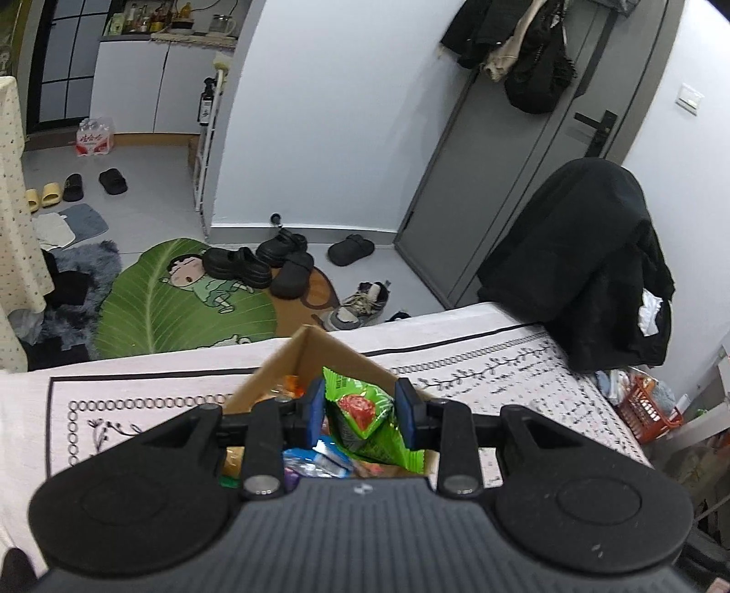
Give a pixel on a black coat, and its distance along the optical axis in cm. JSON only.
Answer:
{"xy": [589, 265], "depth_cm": 47.9}

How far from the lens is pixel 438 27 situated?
96.5 cm

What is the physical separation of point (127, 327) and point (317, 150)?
902 mm

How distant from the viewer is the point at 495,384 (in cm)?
45.2

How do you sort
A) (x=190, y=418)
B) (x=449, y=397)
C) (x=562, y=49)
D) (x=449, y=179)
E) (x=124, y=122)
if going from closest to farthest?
(x=190, y=418) < (x=449, y=397) < (x=562, y=49) < (x=449, y=179) < (x=124, y=122)

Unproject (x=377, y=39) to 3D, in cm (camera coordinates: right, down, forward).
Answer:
(5.5, -94.4, 93.6)

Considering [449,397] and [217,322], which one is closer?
[449,397]

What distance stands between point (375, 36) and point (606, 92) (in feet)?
2.708

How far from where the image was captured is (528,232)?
2.092 feet

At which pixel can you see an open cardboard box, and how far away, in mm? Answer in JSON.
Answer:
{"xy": [310, 351], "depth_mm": 317}

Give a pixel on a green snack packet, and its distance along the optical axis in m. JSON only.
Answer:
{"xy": [365, 413], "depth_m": 0.141}

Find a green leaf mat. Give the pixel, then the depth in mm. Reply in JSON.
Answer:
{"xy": [174, 301], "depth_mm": 938}

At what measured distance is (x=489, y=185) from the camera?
3.990 feet

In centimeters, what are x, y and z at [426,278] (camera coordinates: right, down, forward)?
(29.8, -11.8, 154.0)

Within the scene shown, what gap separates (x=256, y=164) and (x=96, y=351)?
0.825 m

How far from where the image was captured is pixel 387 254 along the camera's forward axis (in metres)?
1.627

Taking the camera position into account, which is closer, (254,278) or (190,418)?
(190,418)

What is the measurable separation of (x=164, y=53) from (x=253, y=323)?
6.056 feet

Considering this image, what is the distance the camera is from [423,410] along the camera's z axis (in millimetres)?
107

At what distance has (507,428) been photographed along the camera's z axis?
85mm

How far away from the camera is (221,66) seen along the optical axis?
102.8cm
